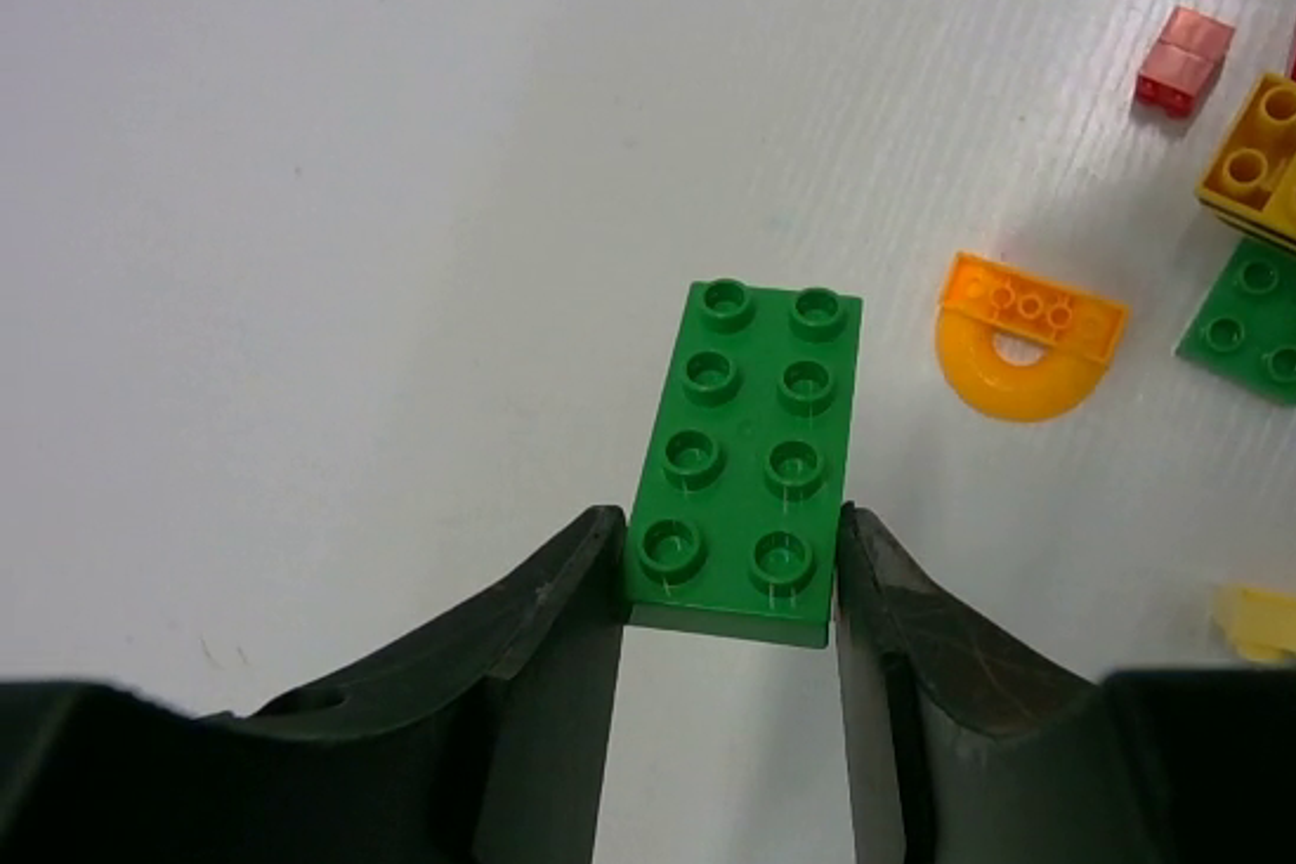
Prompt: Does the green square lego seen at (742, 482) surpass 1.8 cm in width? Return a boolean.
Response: True

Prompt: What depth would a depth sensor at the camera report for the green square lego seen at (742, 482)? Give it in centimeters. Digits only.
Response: 14.0

